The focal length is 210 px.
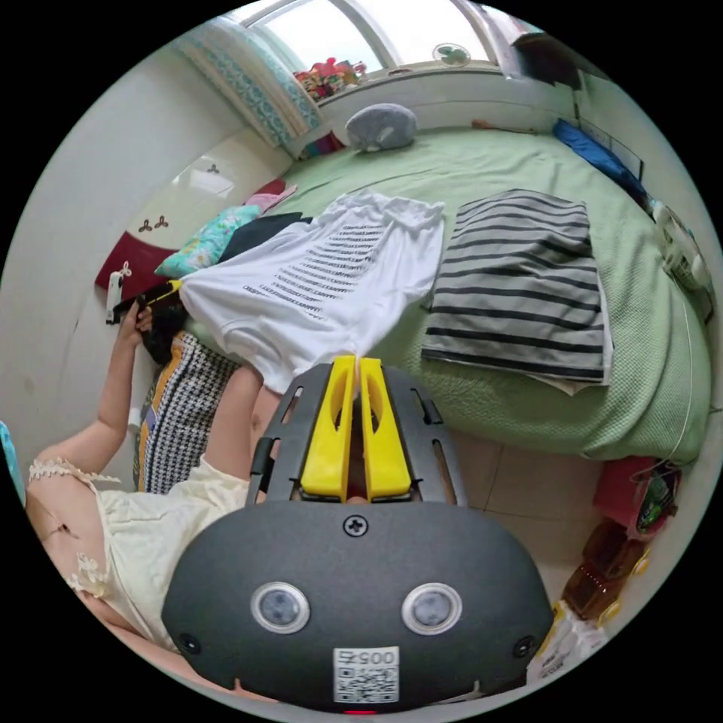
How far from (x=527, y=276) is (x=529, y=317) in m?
0.07

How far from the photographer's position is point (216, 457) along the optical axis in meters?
0.42

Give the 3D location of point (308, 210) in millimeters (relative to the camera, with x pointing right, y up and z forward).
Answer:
(-240, 663, 750)

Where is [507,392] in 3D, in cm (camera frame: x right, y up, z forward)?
(22.1, -4.3, 27.8)

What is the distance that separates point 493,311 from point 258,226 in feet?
2.52

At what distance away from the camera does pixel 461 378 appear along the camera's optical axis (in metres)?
0.31

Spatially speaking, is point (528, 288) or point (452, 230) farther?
point (452, 230)

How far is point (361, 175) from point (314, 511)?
113.8 cm

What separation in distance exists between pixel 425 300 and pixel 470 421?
22.4 centimetres

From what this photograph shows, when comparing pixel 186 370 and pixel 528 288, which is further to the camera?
pixel 186 370

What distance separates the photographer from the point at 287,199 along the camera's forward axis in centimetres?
95.4

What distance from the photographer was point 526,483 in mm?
549

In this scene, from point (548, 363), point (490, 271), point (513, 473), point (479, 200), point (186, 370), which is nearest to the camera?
point (548, 363)

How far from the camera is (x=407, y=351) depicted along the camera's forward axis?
352 mm

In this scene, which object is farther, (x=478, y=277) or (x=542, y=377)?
(x=478, y=277)

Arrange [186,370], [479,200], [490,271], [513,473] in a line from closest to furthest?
[490,271]
[479,200]
[513,473]
[186,370]

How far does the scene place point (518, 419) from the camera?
275 millimetres

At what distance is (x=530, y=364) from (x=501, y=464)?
588mm

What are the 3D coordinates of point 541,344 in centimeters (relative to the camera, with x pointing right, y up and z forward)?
(25.2, 2.7, 23.3)

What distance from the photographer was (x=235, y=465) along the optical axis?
405mm

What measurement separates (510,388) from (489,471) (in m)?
0.55

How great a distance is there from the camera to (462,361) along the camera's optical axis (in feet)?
0.98

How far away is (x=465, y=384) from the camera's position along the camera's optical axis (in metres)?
0.31
